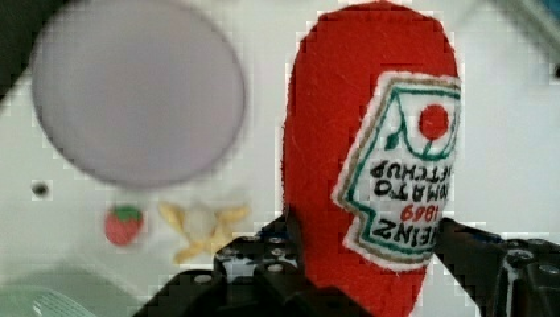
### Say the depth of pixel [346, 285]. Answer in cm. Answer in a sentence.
It's about 14.2 centimetres away.

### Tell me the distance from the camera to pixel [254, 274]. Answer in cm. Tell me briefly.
Roughly 10.8 centimetres from the viewpoint.

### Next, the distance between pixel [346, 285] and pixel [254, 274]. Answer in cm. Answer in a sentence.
My estimate is 4.7 centimetres.

